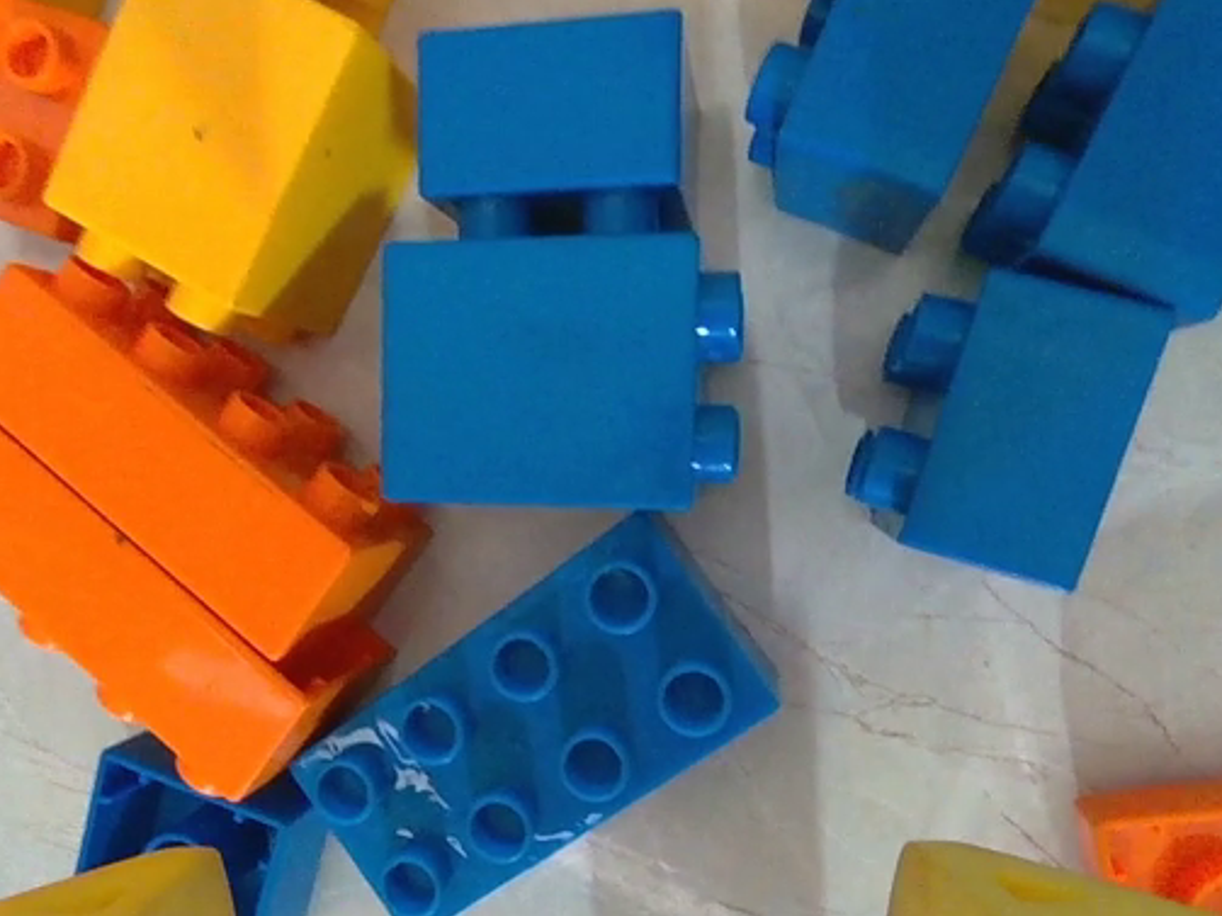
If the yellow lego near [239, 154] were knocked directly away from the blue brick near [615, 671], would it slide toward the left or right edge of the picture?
left
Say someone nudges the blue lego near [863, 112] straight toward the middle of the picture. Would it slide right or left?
left
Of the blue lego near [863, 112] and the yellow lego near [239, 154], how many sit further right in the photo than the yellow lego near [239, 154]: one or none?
one
